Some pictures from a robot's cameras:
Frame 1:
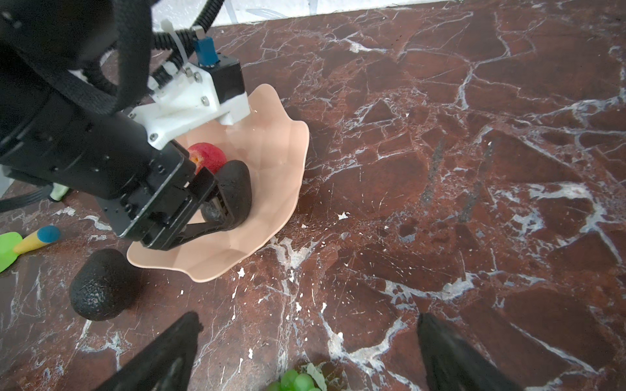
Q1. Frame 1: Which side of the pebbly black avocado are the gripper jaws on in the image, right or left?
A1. Right.

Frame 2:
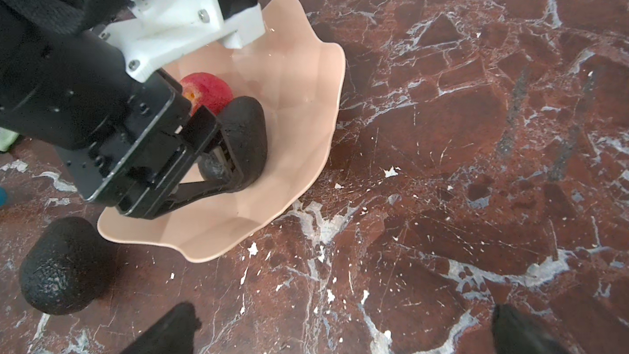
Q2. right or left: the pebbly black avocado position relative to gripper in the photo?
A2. Left.

